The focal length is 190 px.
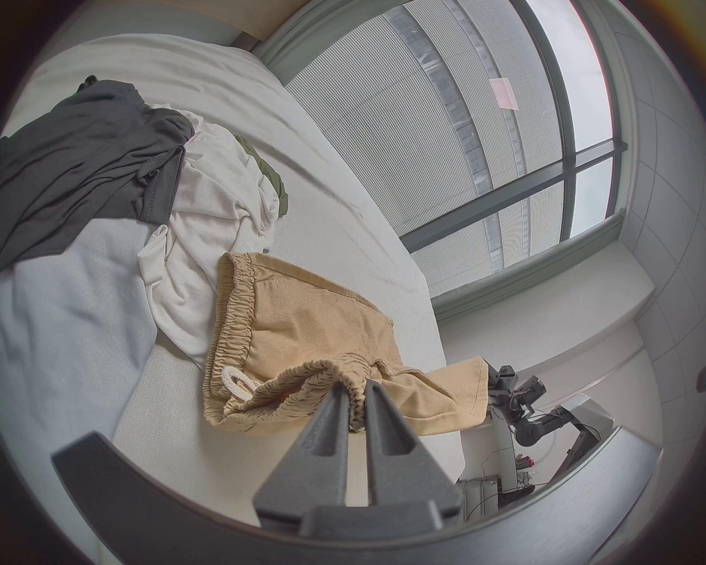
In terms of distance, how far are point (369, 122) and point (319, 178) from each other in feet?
2.434

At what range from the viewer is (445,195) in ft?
3.994

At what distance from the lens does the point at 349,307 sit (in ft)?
1.202

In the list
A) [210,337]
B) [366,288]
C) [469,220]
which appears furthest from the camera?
[469,220]

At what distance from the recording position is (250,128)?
31.2 centimetres

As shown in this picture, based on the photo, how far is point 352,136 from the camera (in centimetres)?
94.1

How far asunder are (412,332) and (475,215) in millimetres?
1068

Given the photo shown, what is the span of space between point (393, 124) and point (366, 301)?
1.076 metres

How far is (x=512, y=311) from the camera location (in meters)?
1.591

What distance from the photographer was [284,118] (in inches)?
18.59

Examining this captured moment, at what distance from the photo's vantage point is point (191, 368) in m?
0.130

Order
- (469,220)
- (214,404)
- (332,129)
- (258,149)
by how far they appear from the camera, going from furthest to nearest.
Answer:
(469,220)
(332,129)
(258,149)
(214,404)

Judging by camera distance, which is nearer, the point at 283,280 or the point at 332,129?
the point at 283,280

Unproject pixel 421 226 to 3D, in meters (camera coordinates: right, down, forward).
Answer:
(0.541, -0.442, 1.417)

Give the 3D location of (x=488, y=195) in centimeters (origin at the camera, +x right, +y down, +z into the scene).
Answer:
(102.1, -65.2, 117.0)

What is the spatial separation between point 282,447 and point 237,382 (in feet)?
0.344

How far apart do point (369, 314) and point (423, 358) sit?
1.397 ft

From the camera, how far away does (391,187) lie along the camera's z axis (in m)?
1.182

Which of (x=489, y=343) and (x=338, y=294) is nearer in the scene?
(x=338, y=294)

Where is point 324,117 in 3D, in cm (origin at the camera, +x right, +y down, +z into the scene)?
(-15.5, -91.6, 85.0)

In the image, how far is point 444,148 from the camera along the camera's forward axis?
0.976m

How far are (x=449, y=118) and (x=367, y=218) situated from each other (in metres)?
0.874

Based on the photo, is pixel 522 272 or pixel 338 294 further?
pixel 522 272
